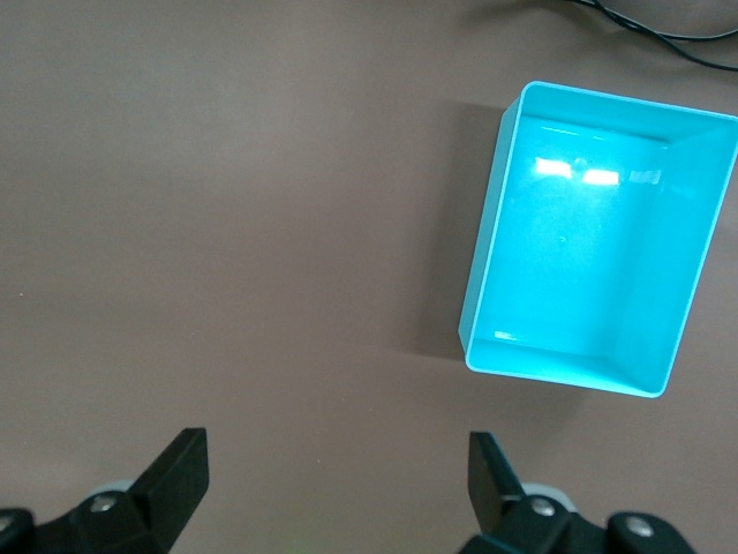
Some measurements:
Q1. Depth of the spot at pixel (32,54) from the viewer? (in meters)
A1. approx. 0.547 meters

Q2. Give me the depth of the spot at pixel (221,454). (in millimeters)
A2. approx. 645 millimeters

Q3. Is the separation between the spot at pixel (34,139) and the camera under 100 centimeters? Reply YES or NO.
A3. YES

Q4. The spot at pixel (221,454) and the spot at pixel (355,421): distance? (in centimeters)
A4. approx. 20.2 centimeters

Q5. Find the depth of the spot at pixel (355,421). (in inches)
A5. approx. 25.0 inches

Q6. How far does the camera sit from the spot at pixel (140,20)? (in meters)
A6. approx. 0.540 meters

